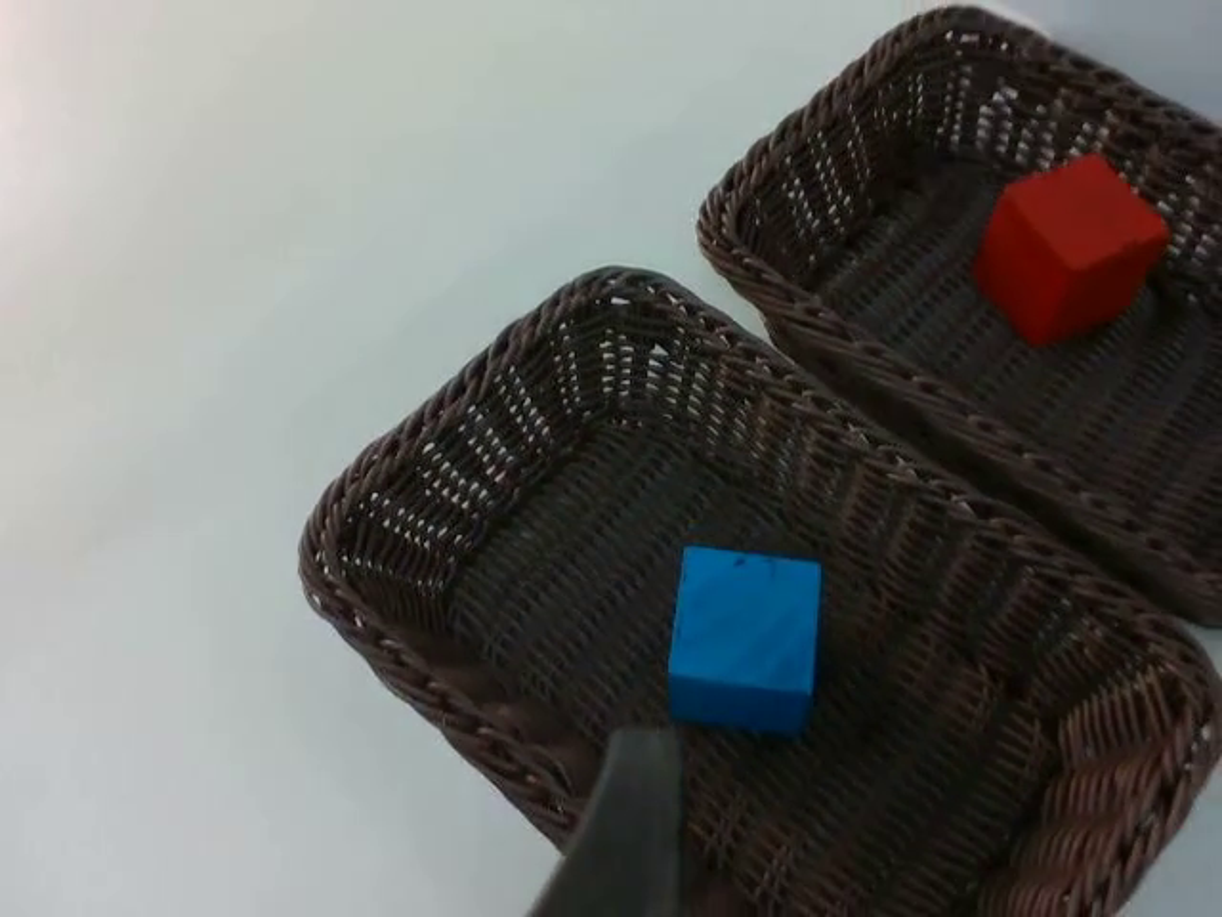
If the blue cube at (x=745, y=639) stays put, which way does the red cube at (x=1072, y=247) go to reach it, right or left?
left
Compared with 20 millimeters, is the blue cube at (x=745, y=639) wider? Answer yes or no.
Yes
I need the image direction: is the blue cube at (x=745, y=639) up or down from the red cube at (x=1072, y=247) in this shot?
down
